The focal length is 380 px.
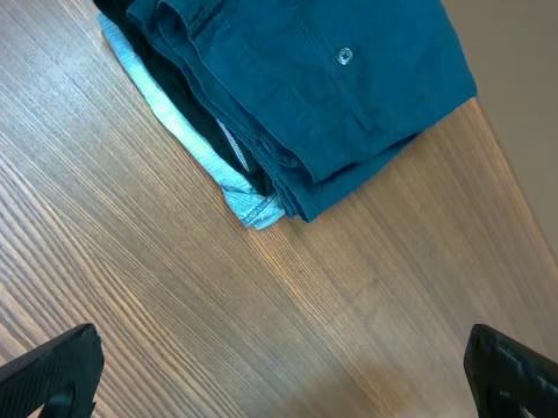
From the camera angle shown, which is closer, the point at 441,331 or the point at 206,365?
the point at 206,365

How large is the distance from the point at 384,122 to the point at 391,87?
1.35 inches

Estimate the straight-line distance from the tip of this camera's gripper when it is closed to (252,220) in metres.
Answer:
0.28

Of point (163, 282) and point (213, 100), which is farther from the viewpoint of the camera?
point (163, 282)

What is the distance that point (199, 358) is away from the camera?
1.294 ft

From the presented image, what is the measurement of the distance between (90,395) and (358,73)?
0.34 m

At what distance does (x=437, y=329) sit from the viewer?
0.52 meters

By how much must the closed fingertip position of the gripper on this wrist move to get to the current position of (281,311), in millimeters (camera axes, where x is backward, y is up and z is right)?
(-333, -83, 2)

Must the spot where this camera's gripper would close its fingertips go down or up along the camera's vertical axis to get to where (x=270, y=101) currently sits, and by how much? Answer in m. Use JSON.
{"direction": "up", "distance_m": 0.129}

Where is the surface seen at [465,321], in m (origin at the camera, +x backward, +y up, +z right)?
(-0.537, -0.162, 0.270)

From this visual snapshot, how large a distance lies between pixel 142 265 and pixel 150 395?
132 millimetres

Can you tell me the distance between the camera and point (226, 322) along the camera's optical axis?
40.4cm

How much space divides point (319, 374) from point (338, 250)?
15.1 centimetres

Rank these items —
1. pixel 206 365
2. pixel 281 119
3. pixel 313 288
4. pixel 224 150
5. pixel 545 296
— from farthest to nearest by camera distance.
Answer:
1. pixel 545 296
2. pixel 313 288
3. pixel 206 365
4. pixel 224 150
5. pixel 281 119

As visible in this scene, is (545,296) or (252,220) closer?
(252,220)

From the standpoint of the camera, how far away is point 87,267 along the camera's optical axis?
352 millimetres

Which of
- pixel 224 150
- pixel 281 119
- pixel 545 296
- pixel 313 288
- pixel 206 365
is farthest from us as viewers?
pixel 545 296

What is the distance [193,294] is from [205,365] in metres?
0.08

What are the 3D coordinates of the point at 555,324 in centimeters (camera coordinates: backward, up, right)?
(-61.4, -19.3, 46.2)

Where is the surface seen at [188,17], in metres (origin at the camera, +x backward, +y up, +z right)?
(-0.303, 0.154, -0.072)

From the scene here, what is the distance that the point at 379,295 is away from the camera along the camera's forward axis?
0.48m

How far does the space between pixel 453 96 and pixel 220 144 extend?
23.4cm

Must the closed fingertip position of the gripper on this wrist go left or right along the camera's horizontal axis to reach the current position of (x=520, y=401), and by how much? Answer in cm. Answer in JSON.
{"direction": "right", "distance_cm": 4.8}

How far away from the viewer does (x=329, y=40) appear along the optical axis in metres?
0.36

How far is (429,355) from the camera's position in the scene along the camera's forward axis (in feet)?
1.68

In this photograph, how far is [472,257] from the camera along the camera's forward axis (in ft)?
1.76

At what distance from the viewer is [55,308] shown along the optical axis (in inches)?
13.51
